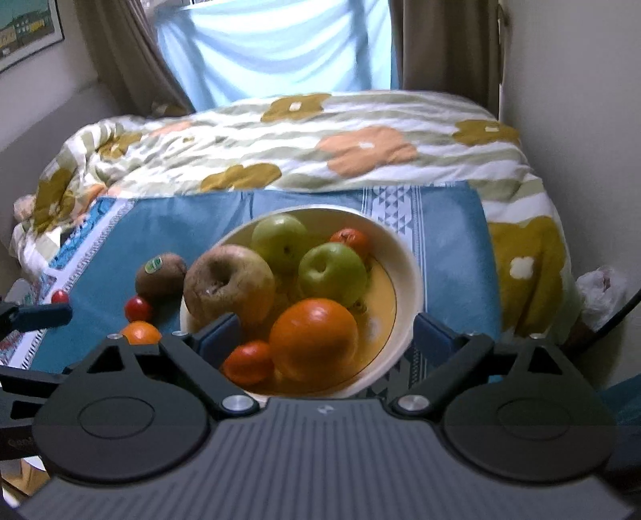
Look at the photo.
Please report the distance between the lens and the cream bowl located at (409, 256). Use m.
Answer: 0.241
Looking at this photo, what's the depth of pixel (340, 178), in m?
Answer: 0.749
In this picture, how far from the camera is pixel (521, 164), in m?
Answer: 0.632
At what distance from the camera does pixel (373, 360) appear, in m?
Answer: 0.201
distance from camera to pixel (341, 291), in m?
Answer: 0.215
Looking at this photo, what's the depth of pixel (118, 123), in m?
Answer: 1.229
